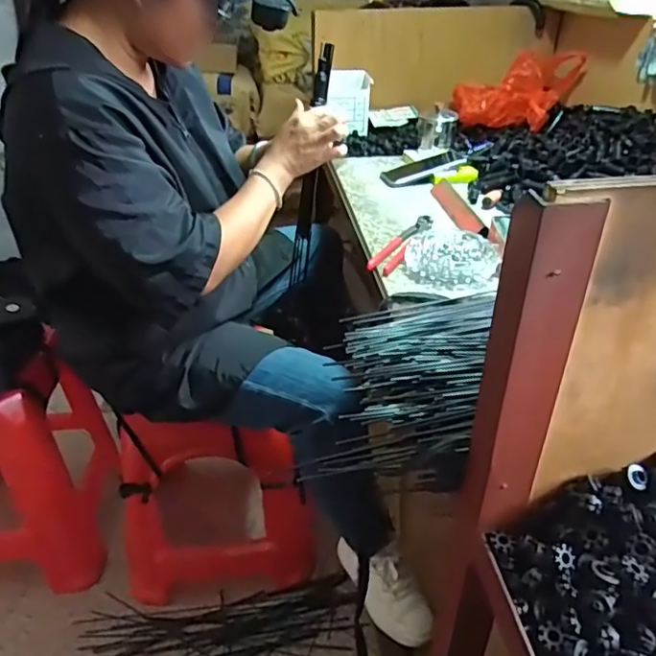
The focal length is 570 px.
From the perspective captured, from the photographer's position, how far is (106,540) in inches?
52.21

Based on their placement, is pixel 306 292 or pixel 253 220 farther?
pixel 306 292

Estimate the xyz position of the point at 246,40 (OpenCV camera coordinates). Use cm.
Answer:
(-33.5, -118.8, 235.9)

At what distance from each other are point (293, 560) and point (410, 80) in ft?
4.00

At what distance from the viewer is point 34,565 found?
48.23 inches

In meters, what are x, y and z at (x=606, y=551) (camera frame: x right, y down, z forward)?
(0.196, 0.157, 0.401)

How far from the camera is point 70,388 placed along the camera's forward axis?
1355 mm

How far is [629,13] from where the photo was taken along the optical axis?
1.16m

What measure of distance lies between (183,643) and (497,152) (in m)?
1.21

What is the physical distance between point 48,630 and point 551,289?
52.14 inches

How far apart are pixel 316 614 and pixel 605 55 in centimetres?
139.3

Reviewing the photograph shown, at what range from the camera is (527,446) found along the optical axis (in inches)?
15.78

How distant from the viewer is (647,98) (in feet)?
3.72

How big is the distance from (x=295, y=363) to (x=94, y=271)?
0.32 m

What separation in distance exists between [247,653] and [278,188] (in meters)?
0.91

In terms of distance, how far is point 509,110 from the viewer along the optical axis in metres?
1.42

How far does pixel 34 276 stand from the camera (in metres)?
0.89

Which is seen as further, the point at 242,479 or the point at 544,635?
the point at 242,479

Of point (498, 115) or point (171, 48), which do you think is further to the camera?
point (498, 115)

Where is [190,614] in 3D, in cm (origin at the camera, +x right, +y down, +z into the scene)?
(-29.5, 61.4, 122.3)

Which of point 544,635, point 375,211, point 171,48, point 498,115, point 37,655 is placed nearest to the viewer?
point 544,635

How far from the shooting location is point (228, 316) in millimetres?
942

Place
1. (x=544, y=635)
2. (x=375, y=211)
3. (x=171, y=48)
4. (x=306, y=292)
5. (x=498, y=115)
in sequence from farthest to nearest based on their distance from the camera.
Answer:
(x=306, y=292)
(x=498, y=115)
(x=375, y=211)
(x=171, y=48)
(x=544, y=635)
